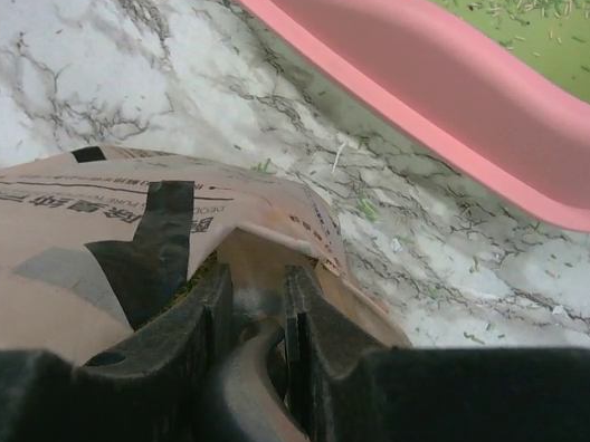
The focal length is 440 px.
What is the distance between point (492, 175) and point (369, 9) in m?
0.113

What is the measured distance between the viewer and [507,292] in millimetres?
322

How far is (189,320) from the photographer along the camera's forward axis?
0.095m

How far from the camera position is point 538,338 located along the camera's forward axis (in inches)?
12.53

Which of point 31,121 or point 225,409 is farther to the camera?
point 31,121

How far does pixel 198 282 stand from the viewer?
0.409ft

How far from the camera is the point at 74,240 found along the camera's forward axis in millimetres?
132

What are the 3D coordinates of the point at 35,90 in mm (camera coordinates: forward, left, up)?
(366, 223, 112)

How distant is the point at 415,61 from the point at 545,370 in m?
0.205

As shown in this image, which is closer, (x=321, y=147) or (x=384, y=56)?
(x=384, y=56)

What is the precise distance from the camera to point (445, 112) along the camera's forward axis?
0.767 feet

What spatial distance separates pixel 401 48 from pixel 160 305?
0.550ft

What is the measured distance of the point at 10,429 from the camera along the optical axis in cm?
3.0

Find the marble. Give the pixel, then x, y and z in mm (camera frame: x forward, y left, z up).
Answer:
(388, 228), at (332, -69, -5)

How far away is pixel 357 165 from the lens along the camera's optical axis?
33.7cm

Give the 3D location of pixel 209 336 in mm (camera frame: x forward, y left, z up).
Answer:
(103, 20, -27)

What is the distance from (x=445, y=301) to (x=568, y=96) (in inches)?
6.97

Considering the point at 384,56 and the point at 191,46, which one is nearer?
the point at 384,56
